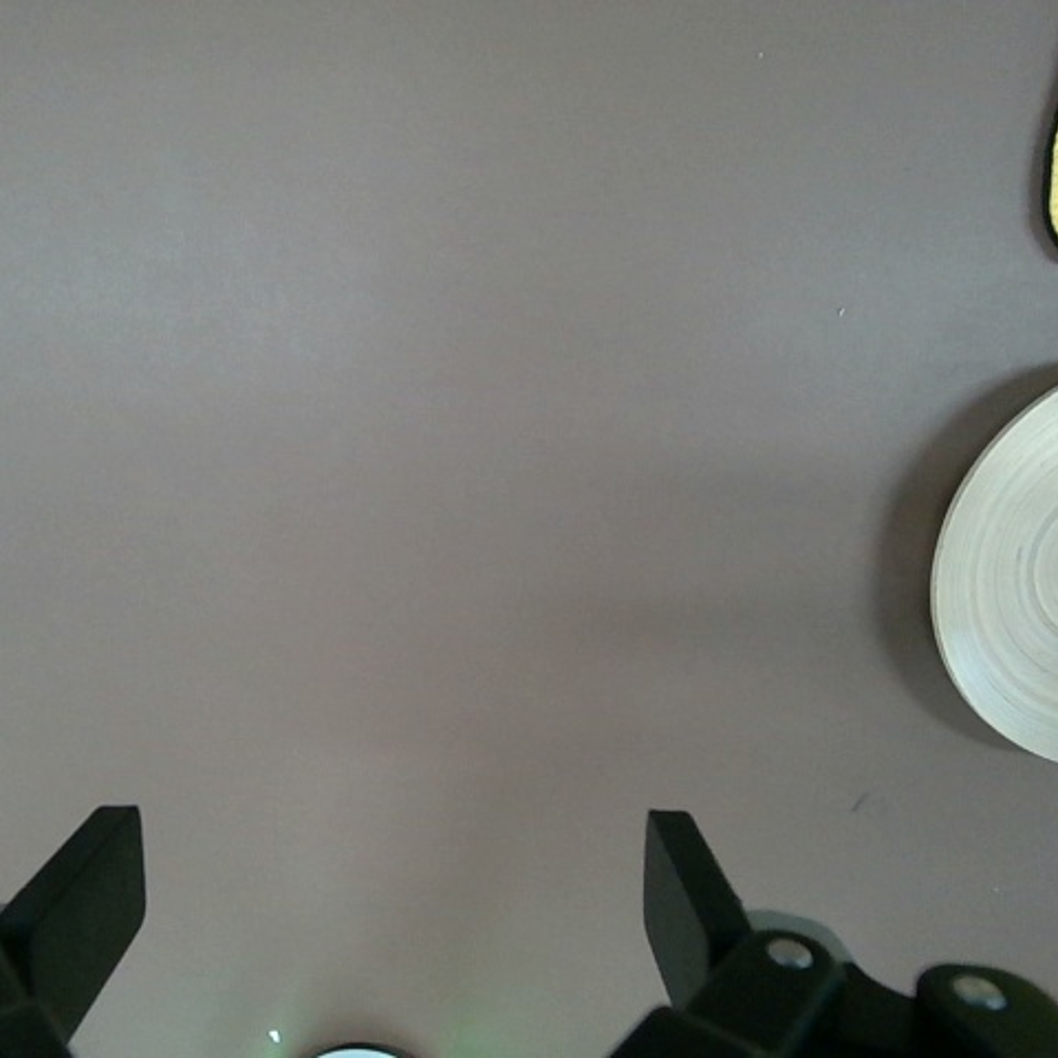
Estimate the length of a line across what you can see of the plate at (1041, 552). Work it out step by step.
True size ≈ 26.5 cm
Opposite edges: (1039, 400), (1039, 754)
Size in the image = 754 - 400 = 354 px
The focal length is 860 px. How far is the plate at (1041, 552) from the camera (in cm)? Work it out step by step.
Depth = focal length * true size / size in the image = 860 * 26.5 / 354 = 64.4 cm
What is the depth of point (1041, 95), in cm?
57.2
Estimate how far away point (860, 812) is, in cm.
67.3
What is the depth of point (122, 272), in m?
0.60
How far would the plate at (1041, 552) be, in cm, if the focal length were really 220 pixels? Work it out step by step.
Depth = focal length * true size / size in the image = 220 * 26.5 / 354 = 16.5 cm
